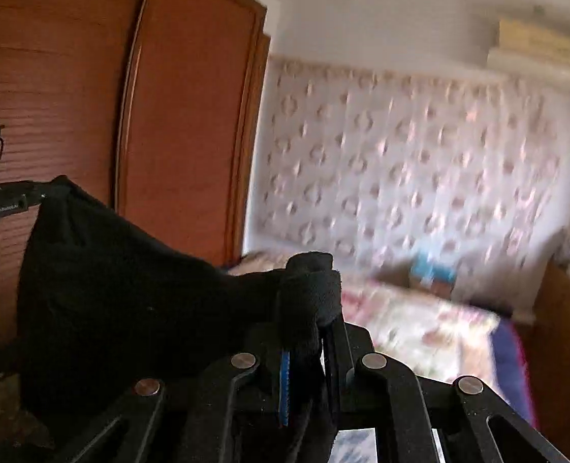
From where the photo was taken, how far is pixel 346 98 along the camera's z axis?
2173mm

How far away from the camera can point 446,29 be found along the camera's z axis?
5.690 feet

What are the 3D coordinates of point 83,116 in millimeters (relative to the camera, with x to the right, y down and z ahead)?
(-644, -355, 798)

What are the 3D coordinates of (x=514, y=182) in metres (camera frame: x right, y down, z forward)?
(1.601, -0.336, 1.761)

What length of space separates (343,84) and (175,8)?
5.009ft

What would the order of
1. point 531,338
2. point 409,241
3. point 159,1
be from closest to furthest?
point 159,1 < point 531,338 < point 409,241

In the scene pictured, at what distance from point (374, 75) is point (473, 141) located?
2.842ft

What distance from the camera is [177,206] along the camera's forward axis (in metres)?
1.29

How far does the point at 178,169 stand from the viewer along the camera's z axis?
1.24 metres

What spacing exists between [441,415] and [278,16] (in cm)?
289.0

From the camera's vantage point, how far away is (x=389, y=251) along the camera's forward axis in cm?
226.0

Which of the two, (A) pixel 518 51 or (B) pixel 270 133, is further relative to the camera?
(B) pixel 270 133

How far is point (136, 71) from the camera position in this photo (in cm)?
91.0

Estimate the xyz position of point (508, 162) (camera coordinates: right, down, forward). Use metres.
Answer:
(1.550, -0.478, 1.755)

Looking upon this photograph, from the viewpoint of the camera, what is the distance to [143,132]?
1.02 metres

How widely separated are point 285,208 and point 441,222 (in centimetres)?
122.0

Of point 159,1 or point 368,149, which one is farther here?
point 368,149

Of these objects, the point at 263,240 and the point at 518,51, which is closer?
the point at 518,51

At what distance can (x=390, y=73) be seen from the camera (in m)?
2.00

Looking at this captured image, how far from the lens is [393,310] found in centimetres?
142.9

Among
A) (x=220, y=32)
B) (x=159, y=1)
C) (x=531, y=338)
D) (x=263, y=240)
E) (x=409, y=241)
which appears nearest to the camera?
(x=159, y=1)

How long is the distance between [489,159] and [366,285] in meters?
1.25

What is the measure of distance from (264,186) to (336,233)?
70.9cm
